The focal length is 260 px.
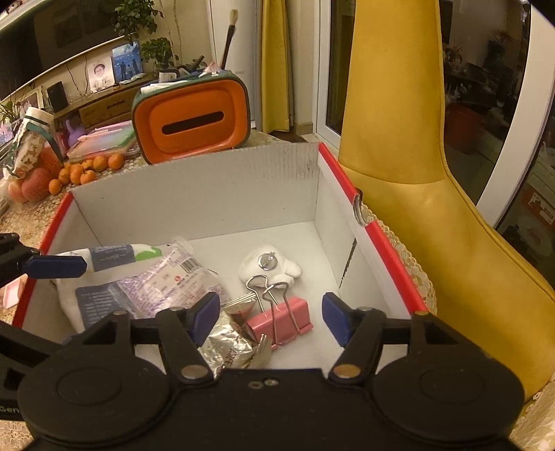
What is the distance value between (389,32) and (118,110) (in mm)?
1530

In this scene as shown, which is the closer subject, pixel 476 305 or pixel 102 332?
pixel 102 332

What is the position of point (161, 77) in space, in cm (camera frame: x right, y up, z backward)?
(-19.0, 27.5, -35.5)

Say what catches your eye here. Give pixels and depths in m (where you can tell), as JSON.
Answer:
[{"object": "white tube", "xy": [121, 255], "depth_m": 0.208}, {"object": "purple-printed snack packet", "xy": [173, 281], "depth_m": 0.193}, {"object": "pink binder clip", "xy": [281, 321], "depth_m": 0.198}, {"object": "yellow chair", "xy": [416, 173], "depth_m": 0.318}, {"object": "foil packet", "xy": [227, 347], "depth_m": 0.167}, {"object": "white plush keyring", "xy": [269, 265]}]

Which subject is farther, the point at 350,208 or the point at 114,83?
the point at 114,83

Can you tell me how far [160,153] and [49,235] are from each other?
9.51 inches

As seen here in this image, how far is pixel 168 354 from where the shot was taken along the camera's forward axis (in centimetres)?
6.1

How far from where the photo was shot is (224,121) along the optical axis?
38.0cm

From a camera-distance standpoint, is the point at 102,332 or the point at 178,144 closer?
the point at 102,332

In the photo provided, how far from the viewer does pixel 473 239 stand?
1.003 feet

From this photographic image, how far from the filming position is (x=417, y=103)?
0.271m

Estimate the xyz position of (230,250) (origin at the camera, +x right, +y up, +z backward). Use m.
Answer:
(-0.046, -0.015, -0.285)

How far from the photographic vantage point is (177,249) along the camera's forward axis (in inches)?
8.43

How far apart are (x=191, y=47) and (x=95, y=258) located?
166.6 centimetres

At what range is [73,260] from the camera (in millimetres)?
153

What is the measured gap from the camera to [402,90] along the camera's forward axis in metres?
0.269

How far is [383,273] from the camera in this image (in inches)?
5.81

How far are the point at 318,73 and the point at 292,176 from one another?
1.268 meters
